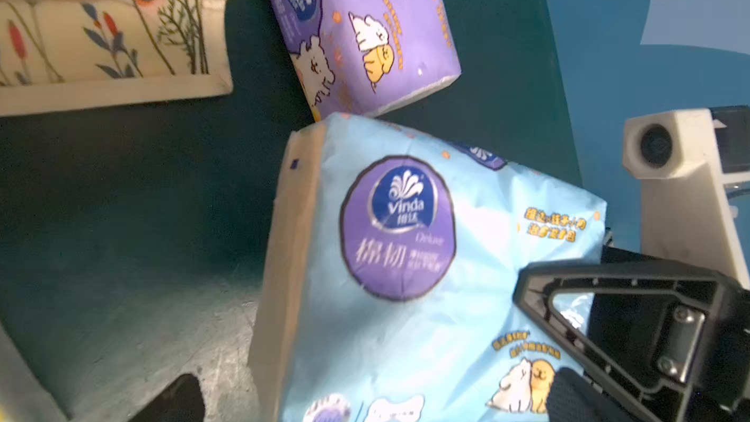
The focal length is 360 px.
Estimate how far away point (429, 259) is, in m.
0.123
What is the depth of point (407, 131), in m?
0.126
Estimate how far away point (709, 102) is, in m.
0.401
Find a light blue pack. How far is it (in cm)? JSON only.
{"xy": [397, 345], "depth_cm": 11.9}
